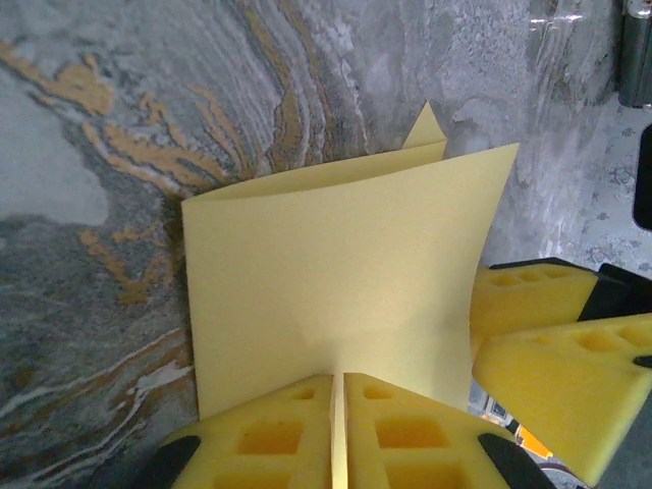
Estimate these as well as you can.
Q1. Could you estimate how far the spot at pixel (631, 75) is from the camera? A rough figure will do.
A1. about 34 cm

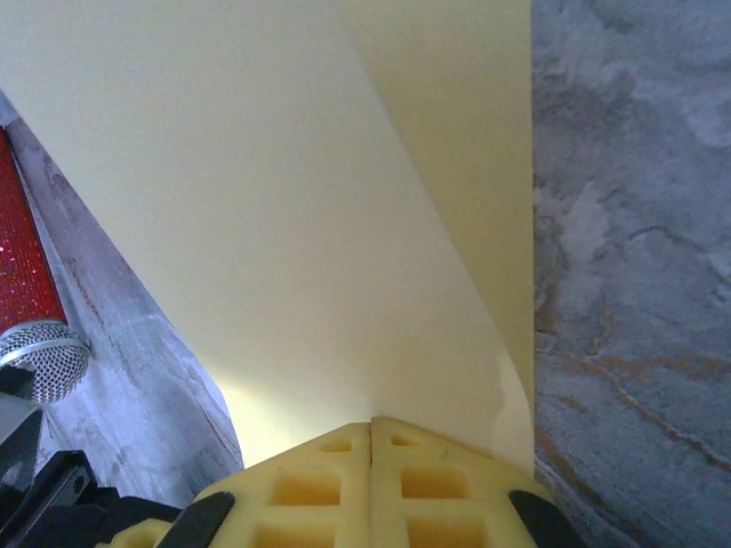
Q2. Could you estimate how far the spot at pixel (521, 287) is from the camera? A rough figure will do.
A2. about 6 cm

